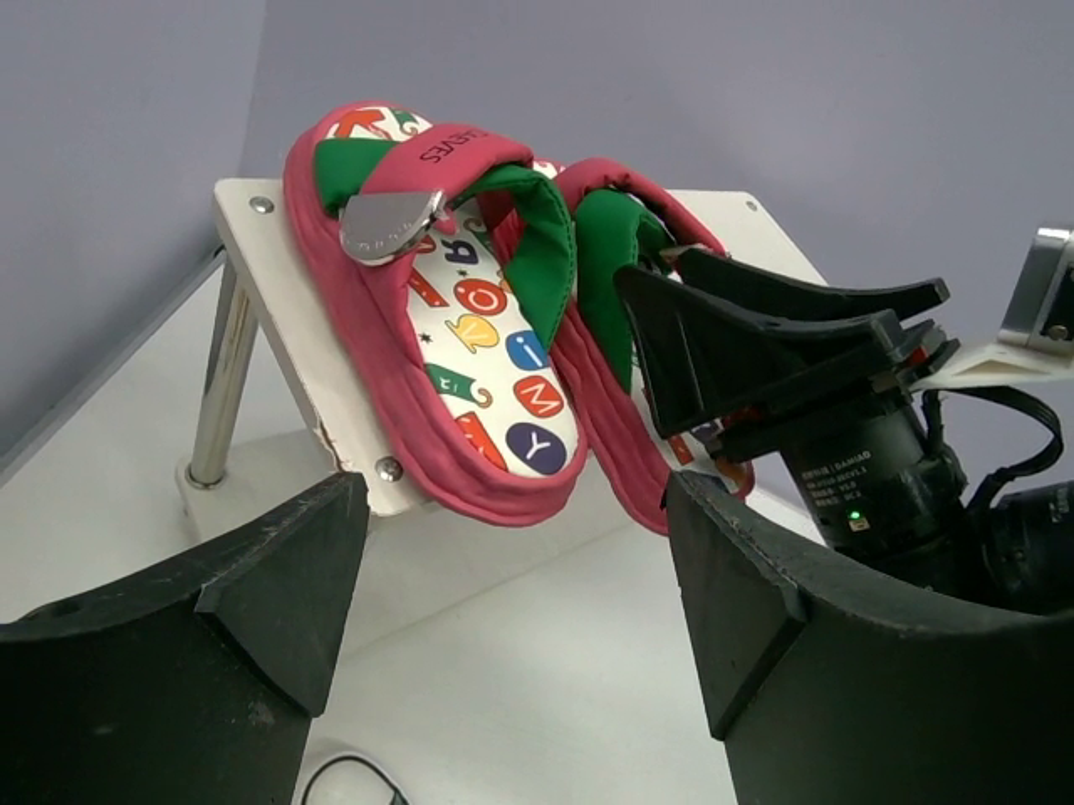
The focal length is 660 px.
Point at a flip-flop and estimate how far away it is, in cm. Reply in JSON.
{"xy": [445, 327], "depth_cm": 28.0}
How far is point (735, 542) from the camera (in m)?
0.100
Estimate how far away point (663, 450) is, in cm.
30.2
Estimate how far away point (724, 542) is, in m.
0.106
